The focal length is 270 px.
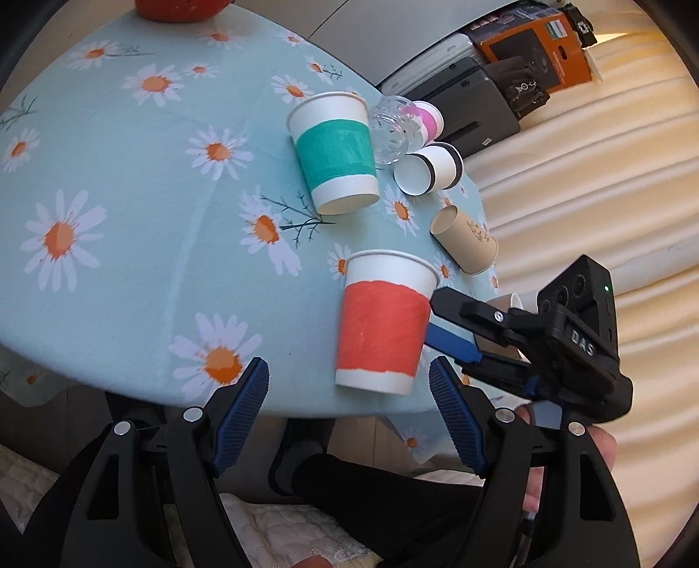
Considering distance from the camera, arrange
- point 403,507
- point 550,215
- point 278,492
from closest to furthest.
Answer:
point 403,507 < point 278,492 < point 550,215

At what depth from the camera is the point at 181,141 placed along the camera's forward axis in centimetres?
15.0

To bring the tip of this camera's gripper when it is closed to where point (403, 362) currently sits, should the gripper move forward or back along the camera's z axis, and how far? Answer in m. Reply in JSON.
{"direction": "forward", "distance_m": 0.043}

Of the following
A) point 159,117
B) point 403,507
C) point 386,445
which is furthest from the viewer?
point 386,445

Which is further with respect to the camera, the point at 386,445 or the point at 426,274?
the point at 386,445

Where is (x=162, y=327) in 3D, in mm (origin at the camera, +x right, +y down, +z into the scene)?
(-107, 20, 125)

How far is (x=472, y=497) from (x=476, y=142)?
1.367 metres

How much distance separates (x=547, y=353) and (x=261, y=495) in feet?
2.077

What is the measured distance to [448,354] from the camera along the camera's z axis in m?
0.206

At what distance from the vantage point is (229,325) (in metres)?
0.155

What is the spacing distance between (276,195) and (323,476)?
47.1 centimetres

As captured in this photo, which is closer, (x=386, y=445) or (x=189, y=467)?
(x=189, y=467)

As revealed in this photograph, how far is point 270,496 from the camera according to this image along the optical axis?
0.475 m

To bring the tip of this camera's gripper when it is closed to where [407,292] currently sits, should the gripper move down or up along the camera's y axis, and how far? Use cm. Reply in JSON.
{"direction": "up", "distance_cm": 3.5}

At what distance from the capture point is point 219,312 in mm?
152

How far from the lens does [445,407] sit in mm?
89

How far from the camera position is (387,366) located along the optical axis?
0.171 metres

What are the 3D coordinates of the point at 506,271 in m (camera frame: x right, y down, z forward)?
(0.631, -0.084, 0.970)

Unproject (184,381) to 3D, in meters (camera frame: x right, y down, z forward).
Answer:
(-0.094, 0.050, 0.126)

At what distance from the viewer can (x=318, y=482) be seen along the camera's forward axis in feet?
1.346

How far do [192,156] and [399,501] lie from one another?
0.469 metres

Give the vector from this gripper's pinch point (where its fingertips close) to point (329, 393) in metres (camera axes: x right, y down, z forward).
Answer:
(-0.016, 0.040, 0.060)

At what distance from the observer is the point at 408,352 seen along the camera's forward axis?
176mm

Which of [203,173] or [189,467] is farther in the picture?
[203,173]

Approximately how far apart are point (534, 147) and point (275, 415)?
4.532 ft

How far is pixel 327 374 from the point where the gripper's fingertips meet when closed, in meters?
0.071

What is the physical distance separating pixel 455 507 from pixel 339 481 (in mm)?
214
